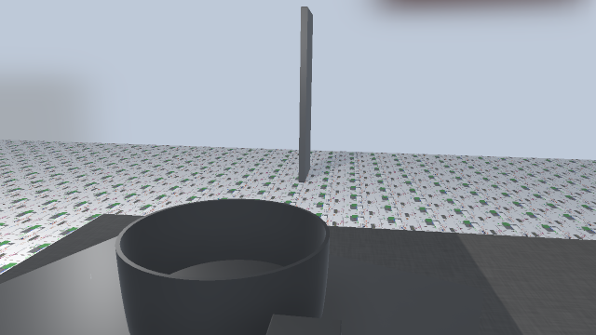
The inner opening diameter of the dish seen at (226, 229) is 13.1cm.
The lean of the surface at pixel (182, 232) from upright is 2 degrees.
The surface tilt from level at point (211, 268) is 0 degrees.
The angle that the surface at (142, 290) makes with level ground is 89 degrees.
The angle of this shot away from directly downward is 77 degrees.
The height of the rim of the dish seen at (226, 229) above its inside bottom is 5.2cm.
